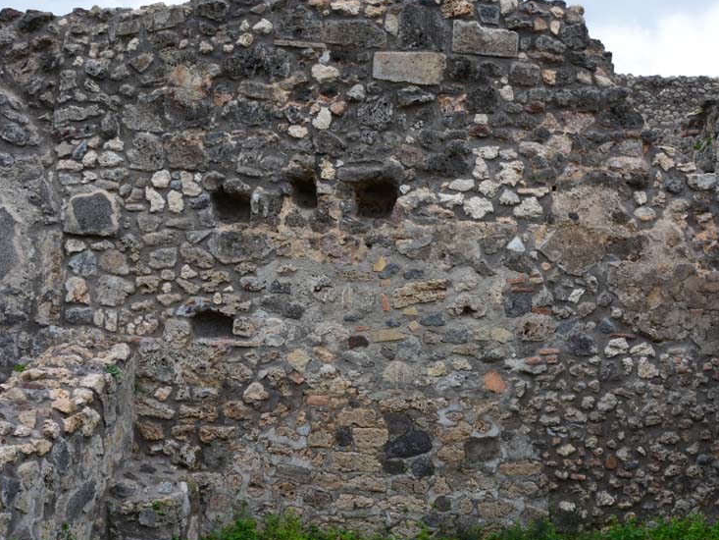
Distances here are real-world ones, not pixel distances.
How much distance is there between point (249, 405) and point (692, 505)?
2.84 m

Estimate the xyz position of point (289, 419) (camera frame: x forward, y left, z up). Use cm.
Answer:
(499, 43, -93)

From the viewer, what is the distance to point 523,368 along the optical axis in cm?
492

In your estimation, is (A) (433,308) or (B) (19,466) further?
(A) (433,308)

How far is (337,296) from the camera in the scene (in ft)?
16.6

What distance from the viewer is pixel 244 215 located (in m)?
5.27

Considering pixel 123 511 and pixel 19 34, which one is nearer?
pixel 123 511

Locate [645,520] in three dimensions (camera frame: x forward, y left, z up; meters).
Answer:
(4.90, -1.79, -1.57)

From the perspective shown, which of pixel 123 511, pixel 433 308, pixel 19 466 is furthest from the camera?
pixel 433 308

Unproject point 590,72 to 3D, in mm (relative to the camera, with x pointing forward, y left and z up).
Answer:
(5164, -1503, 1283)

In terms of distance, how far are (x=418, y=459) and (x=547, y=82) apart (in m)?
2.53

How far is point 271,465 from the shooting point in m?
4.98

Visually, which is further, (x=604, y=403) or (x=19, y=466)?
(x=604, y=403)

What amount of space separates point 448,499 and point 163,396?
1879 millimetres

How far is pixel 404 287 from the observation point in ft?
16.5

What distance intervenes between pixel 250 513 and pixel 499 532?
1537 millimetres

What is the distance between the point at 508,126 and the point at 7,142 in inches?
127

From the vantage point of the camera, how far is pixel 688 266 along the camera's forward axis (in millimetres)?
4990

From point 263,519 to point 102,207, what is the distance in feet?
7.19

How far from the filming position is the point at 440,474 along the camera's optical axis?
4918 millimetres

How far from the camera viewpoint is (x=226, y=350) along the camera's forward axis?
16.5 ft

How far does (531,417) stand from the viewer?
4900 millimetres

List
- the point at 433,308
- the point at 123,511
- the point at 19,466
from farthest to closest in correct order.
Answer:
1. the point at 433,308
2. the point at 123,511
3. the point at 19,466
